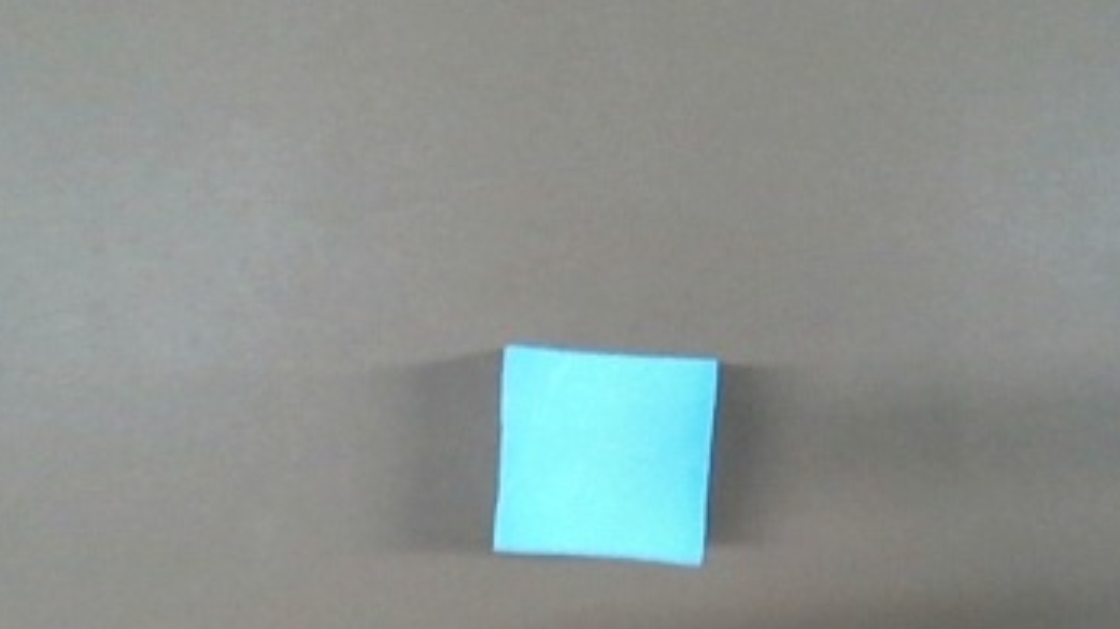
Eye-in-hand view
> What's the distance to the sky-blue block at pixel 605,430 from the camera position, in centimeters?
36.1 cm
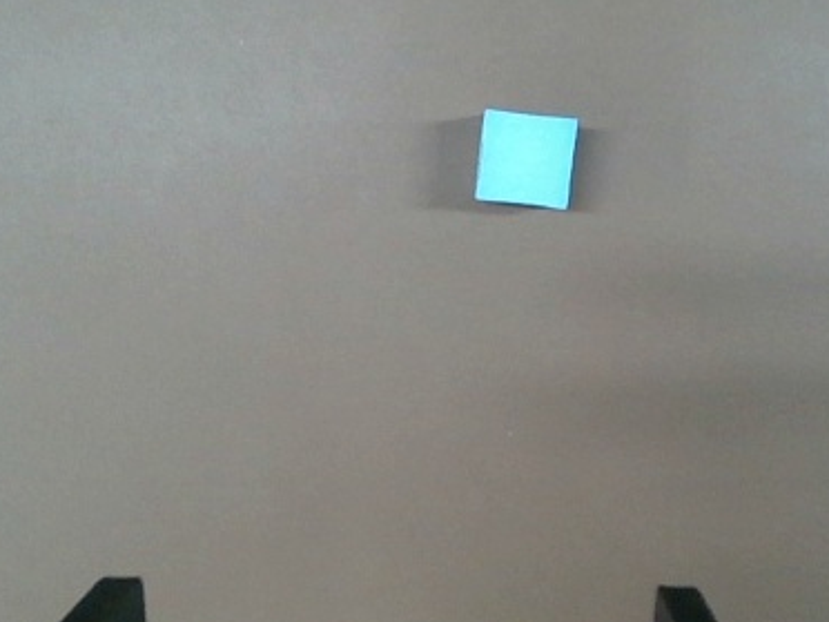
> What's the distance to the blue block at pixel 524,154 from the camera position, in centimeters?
57.2 cm
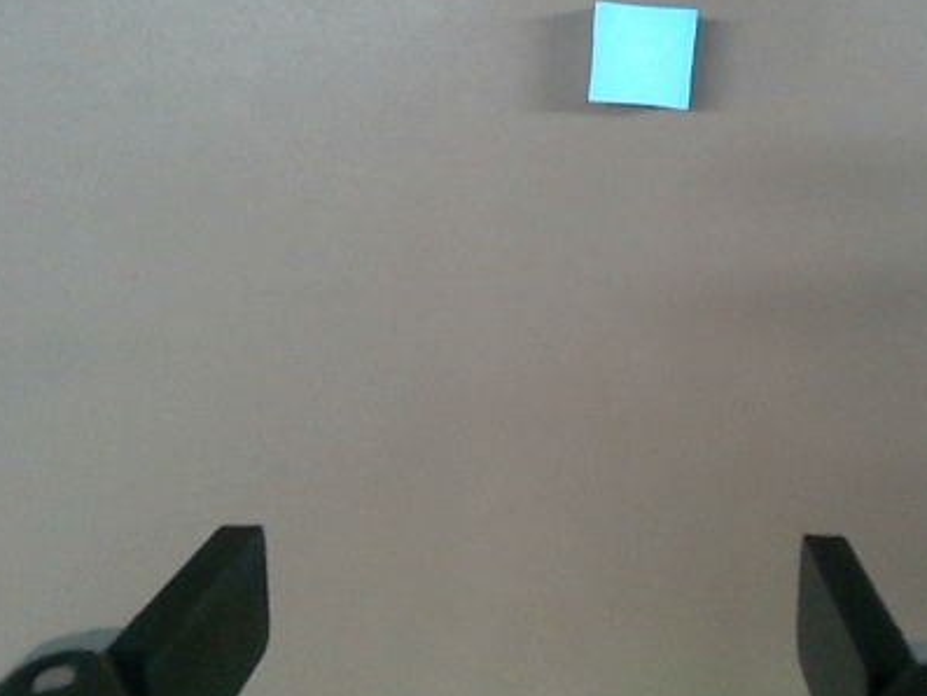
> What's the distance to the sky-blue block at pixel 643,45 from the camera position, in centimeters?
54.5 cm
